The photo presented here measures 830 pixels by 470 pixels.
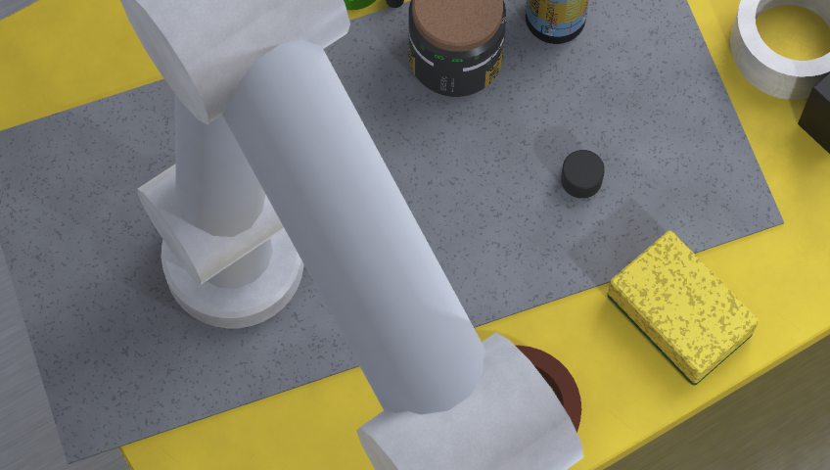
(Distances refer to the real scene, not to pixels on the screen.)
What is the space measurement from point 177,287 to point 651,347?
0.393m

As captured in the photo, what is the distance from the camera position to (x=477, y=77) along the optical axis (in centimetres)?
185.5

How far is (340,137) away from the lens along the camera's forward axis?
1.210 m

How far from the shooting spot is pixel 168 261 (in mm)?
1800

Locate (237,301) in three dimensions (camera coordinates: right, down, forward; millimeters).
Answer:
(-145, 54, 1788)

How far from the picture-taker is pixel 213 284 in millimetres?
1792

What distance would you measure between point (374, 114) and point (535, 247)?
183 millimetres

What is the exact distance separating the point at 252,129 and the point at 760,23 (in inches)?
32.19

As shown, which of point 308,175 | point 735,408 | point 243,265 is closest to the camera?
point 308,175

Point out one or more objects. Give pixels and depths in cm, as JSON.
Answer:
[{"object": "cylinder", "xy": [582, 173], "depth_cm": 183.8}]

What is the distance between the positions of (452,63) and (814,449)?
1025mm

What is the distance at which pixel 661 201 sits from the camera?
1.856m

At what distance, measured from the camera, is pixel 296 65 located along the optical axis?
47.41 inches

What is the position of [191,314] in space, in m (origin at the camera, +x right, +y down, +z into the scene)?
(-0.185, 0.066, 1.814)

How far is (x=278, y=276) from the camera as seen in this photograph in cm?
179.6

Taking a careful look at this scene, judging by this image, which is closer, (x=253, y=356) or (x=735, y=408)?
(x=253, y=356)

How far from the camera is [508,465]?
1.214 metres

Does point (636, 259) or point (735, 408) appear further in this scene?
point (735, 408)
